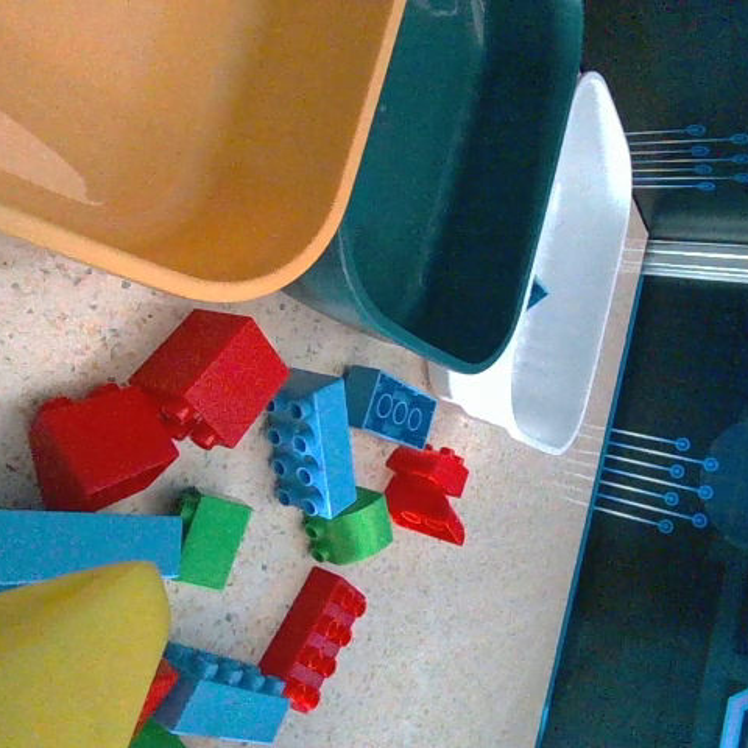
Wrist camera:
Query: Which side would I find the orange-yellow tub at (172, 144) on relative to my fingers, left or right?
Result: Left
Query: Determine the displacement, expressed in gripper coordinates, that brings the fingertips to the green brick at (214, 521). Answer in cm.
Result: 9.2 centimeters left, 7.6 centimeters down, 10.4 centimeters forward
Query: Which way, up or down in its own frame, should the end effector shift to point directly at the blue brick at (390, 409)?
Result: Down
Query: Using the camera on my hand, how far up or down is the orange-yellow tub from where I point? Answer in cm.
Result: 4.9 centimeters up
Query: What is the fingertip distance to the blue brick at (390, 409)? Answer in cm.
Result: ~23.2 centimeters
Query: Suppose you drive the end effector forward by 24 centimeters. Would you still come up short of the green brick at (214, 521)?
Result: No
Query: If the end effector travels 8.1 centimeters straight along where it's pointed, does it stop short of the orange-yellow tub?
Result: Yes
